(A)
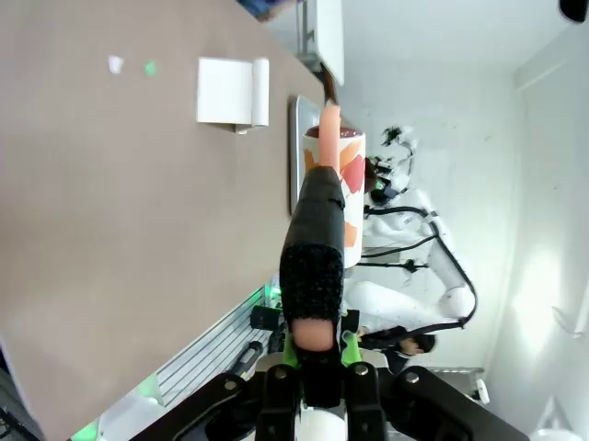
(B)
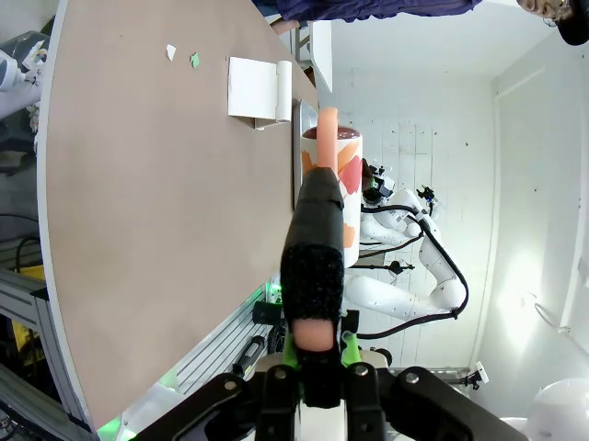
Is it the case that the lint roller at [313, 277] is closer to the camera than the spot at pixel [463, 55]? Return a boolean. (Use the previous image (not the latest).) true
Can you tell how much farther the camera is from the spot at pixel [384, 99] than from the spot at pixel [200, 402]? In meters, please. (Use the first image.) About 3.73 m.
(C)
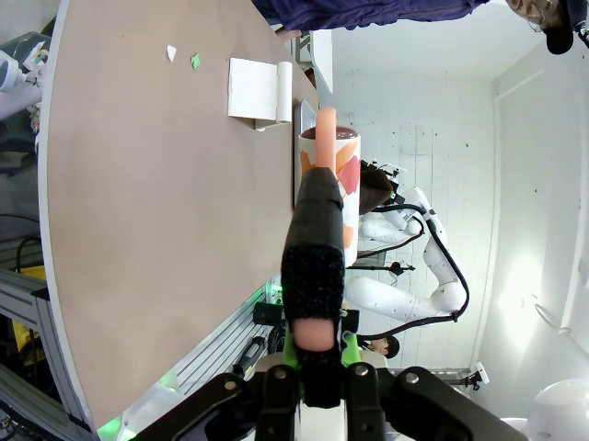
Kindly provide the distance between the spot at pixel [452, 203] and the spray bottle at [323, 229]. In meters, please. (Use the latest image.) Around 4.21 m, point to point.
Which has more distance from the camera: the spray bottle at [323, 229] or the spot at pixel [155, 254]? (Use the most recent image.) I'd go with the spot at pixel [155, 254].
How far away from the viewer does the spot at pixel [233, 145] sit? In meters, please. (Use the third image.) Looks like 0.55 m.
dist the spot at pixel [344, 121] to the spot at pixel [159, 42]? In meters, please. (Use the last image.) It comes to 4.02 m.
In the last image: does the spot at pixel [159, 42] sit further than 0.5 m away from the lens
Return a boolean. false
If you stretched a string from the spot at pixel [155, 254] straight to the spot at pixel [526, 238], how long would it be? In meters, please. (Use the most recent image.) That's roughly 3.47 m.
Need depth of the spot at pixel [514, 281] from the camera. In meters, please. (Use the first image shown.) 3.32 m or so.
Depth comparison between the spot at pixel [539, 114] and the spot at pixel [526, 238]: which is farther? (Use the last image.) The spot at pixel [526, 238] lies farther out.
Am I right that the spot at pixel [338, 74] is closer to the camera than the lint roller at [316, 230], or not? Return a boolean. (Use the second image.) false
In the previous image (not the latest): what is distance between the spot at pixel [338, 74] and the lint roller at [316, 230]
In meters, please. Estimated: 4.38 m.
